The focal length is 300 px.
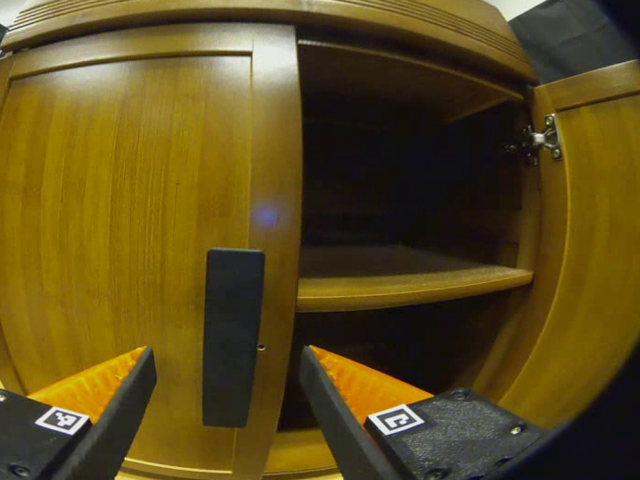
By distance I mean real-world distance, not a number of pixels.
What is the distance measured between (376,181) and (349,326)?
1.114 feet

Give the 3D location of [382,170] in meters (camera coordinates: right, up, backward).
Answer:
(0.128, 0.147, -0.560)

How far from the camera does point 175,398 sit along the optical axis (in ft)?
0.598

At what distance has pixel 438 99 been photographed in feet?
1.006

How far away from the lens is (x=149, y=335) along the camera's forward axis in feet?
0.560

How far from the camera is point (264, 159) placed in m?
0.175

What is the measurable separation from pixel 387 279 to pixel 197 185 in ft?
0.623

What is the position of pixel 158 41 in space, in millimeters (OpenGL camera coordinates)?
(-103, 162, -142)

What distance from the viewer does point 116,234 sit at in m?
0.156

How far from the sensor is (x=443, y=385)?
40.3cm

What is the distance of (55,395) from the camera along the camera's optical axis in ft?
0.209

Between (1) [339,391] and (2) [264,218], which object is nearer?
(1) [339,391]

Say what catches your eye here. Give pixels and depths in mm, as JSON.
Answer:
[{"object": "dark upright handle", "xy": [233, 337], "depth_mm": 151}, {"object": "shelf", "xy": [409, 286], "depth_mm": 244}]

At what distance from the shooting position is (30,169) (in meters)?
0.129

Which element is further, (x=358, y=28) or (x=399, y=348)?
(x=399, y=348)

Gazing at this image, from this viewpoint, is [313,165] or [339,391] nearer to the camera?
[339,391]

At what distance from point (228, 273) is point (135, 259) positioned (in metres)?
0.072

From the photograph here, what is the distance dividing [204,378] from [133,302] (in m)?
0.075
